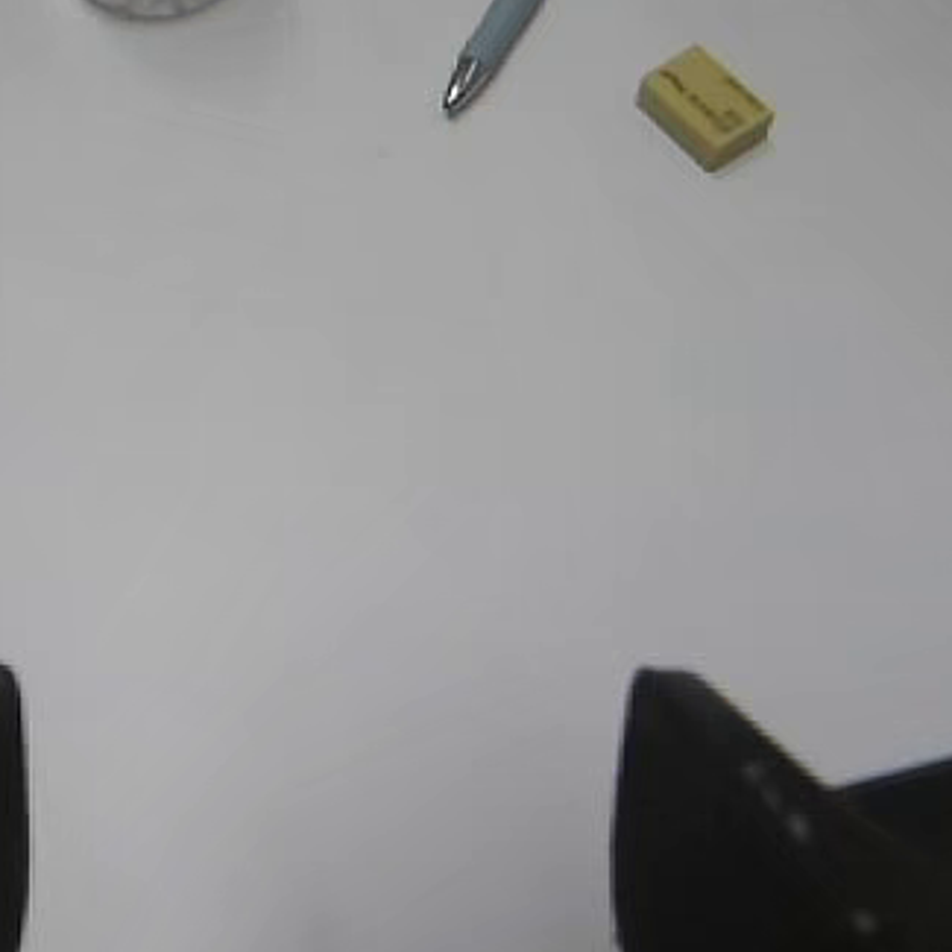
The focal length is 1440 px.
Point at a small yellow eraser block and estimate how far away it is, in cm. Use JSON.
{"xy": [689, 95], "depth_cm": 40.3}
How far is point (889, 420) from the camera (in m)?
0.36
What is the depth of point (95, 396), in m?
0.38
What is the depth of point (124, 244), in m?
0.40
